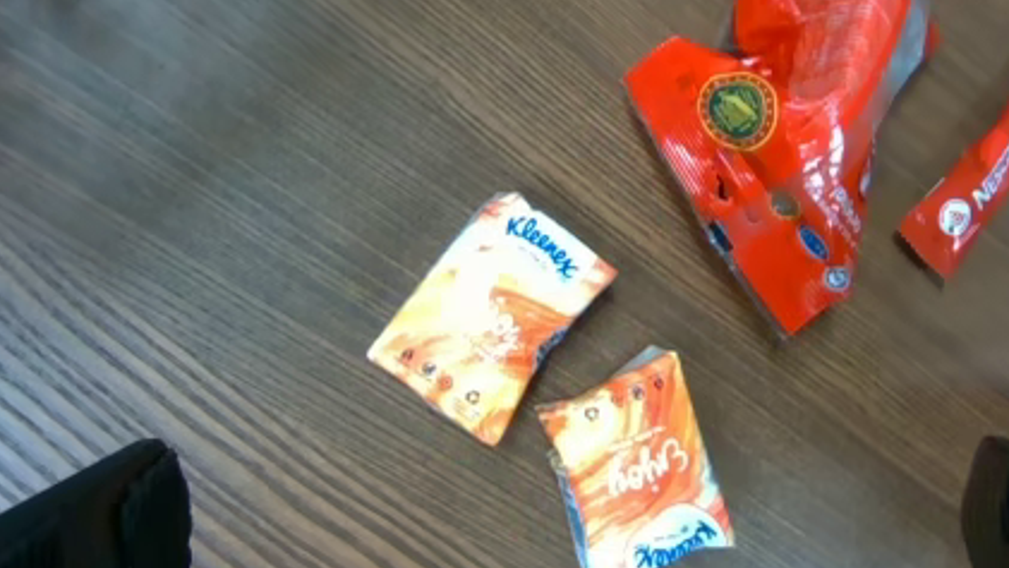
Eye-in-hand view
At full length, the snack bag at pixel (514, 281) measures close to 7.0 cm.
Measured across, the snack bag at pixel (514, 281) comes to 4.8 cm.
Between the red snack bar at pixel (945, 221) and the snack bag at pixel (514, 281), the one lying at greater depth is the red snack bar.
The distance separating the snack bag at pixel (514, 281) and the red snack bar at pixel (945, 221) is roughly 18.8 cm.
